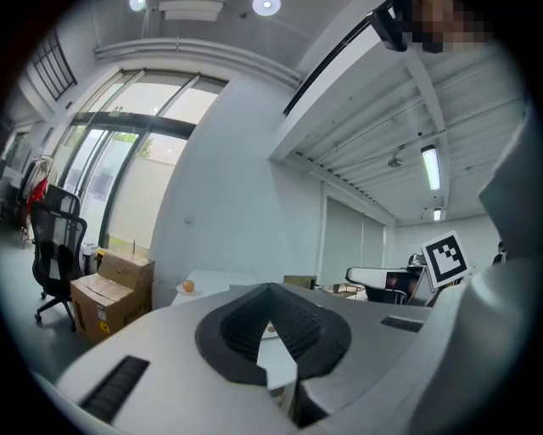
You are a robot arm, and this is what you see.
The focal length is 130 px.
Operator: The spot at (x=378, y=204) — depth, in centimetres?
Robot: Approximately 301.1 centimetres
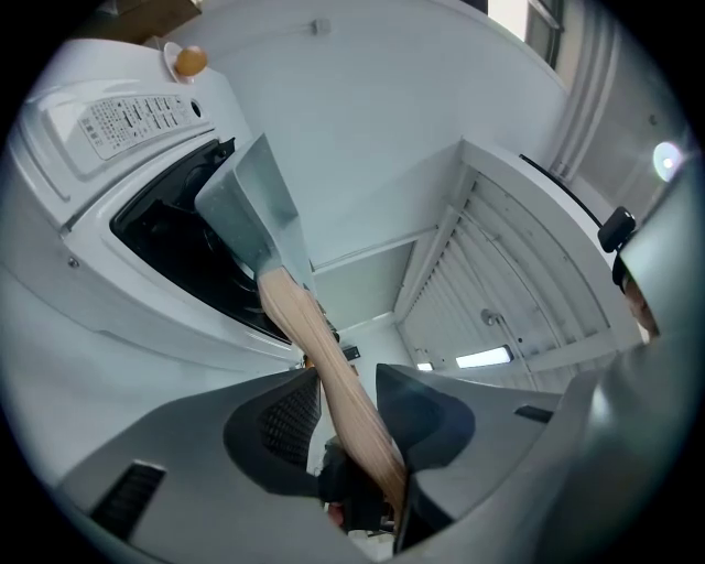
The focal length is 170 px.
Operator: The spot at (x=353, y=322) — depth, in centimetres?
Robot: Approximately 462.1 centimetres
